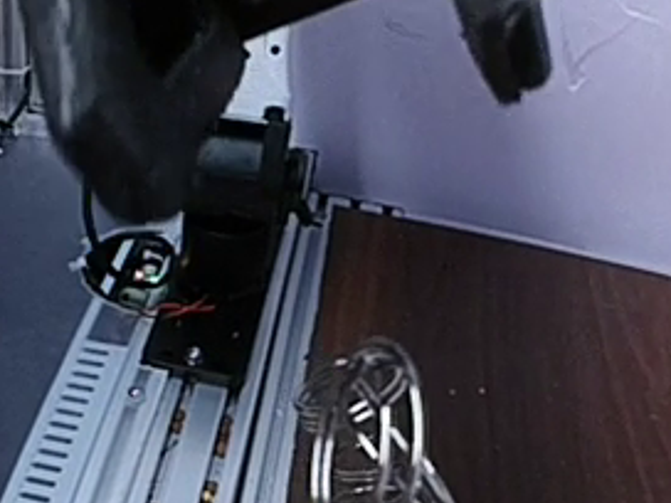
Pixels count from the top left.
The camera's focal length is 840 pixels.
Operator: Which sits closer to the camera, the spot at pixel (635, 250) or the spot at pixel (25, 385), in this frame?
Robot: The spot at pixel (25, 385).
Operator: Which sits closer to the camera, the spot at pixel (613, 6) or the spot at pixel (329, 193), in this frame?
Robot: The spot at pixel (613, 6).
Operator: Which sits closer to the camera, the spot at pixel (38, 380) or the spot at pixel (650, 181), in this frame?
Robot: The spot at pixel (38, 380).
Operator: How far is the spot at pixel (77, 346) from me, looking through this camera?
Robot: Approximately 53 cm.
